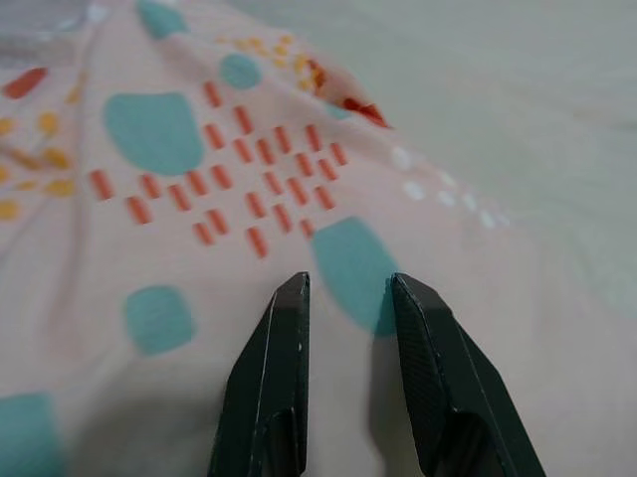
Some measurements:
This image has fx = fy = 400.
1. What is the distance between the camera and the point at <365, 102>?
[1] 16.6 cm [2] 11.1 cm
1
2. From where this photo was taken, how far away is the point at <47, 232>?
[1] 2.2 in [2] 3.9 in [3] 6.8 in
2
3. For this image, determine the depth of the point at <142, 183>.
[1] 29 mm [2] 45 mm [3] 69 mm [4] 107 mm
4
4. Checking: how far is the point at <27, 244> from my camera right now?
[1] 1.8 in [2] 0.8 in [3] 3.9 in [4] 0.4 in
3
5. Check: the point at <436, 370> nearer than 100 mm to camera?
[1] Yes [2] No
1
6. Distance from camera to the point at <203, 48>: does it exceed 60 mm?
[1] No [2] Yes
2
